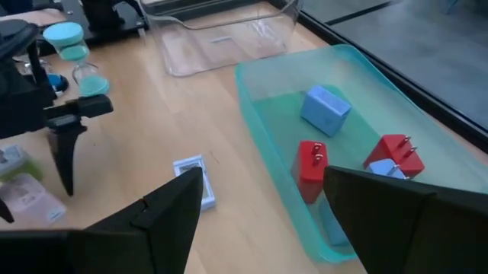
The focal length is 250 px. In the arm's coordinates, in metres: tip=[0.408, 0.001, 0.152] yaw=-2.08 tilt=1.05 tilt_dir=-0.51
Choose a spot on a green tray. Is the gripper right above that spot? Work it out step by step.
Green tray: at (381, 91)
Going straight down, the gripper lands at: (255, 265)
Error right in the picture ≈ 0.173 m
Error up in the picture ≈ 0.202 m
Picture right, in the arm's axes = (cos(yaw), sin(yaw)) = (cos(-2.08), sin(-2.08)) = (-0.487, -0.873)
Picture up, in the arm's axes = (-sin(yaw), cos(yaw)) = (0.873, -0.487)
Move = error right × picture right + error up × picture up = 0.173 × (-0.487, -0.873) + 0.202 × (0.873, -0.487) = (0.092, -0.249) m
Target = tip + move = (0.408, 0.001) + (0.092, -0.249) = (0.500, -0.248) m
Length of the move = √(0.092² + (-0.249)²) = 0.265 m
Lined up (within 0.02 m)? 0.265 ≥ 0.02, so no
